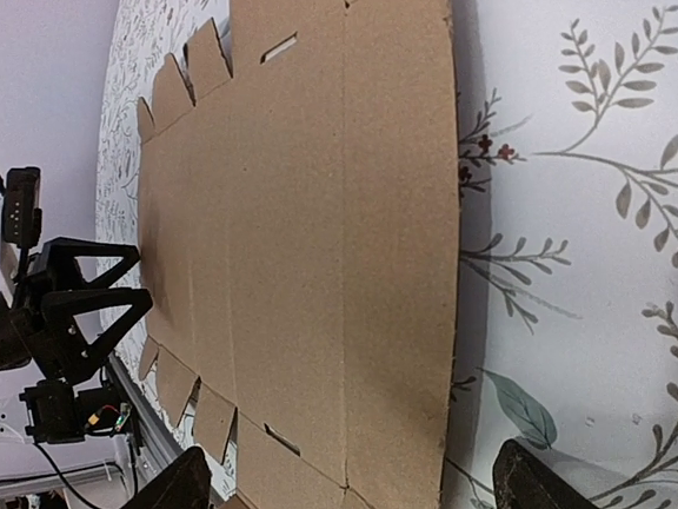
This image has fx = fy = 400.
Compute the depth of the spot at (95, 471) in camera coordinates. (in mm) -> About 649 mm from the camera.
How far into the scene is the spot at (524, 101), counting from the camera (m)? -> The camera is 0.086 m from the spot at (524, 101).
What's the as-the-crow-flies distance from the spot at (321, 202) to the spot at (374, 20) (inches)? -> I'd say 2.6 in.
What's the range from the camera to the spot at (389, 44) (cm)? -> I'd estimate 11.0 cm.
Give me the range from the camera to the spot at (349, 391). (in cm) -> That's 13.2 cm.
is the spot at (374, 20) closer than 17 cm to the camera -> Yes
